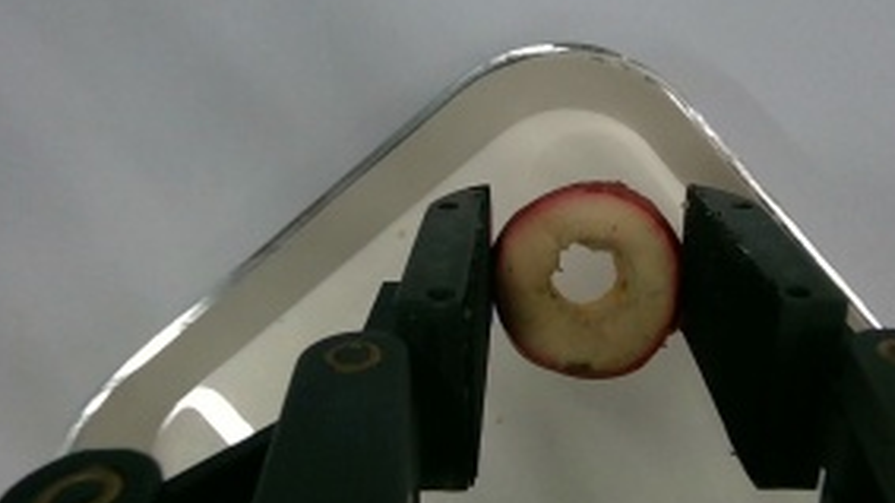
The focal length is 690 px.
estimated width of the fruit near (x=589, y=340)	2.3 centimeters.
